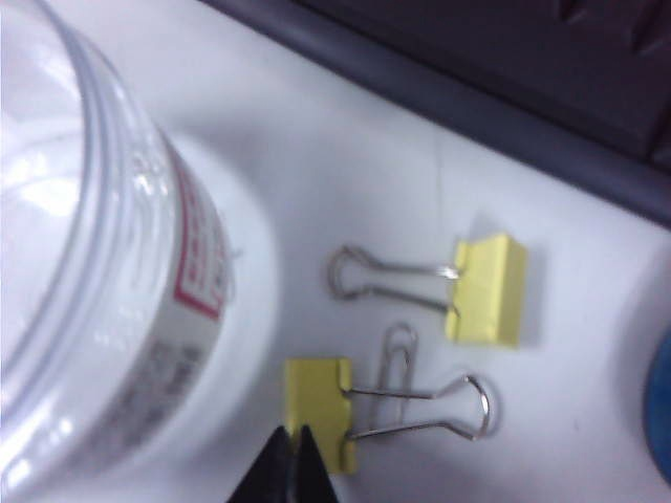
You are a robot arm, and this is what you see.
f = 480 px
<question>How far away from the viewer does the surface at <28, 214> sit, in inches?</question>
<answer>5.3 in.</answer>
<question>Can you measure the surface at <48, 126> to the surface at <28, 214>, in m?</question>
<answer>They're about 0.027 m apart.</answer>
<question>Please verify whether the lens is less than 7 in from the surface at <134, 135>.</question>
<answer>Yes.</answer>
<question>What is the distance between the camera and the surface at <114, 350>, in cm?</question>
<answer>7.4 cm from the camera.</answer>
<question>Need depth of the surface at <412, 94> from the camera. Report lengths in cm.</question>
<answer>The surface at <412, 94> sits about 12.7 cm away.</answer>
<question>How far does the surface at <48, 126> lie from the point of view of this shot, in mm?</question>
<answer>Maybe 141 mm.</answer>
